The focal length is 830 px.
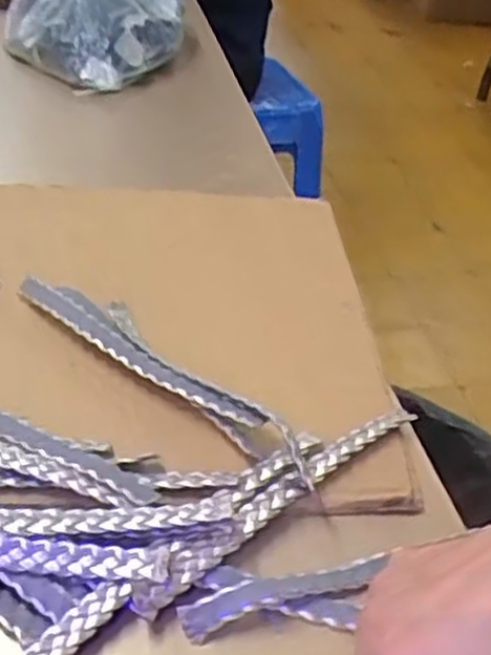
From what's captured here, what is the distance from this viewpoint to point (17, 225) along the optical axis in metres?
0.508

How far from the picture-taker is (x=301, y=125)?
1397 mm

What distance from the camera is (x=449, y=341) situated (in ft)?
5.282

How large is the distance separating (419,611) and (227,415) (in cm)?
14.9

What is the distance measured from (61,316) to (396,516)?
0.640 feet

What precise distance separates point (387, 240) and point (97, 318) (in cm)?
148.6

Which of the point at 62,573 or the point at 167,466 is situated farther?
the point at 167,466

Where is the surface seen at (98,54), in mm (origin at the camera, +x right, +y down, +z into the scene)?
(-121, -223, 687)

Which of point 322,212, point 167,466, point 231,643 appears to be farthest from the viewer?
point 322,212

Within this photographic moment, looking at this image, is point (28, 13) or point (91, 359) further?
point (28, 13)

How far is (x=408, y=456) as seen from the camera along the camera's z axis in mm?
395

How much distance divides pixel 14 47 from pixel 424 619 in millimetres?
648

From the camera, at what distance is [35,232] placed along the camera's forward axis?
0.510 metres

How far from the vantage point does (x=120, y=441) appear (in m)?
0.378

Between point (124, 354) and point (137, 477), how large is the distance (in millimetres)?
78

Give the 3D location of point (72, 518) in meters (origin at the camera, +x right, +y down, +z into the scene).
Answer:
(-0.069, 0.077, 0.329)

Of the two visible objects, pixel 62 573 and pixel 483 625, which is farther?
pixel 62 573

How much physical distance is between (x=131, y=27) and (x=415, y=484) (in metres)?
0.499

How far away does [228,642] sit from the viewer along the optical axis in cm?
31.3

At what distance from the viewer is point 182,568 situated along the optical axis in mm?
326

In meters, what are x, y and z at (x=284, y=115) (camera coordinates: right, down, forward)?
(0.065, -0.351, 1.402)

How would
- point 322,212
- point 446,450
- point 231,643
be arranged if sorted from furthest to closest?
1. point 446,450
2. point 322,212
3. point 231,643

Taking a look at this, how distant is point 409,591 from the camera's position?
0.269 meters
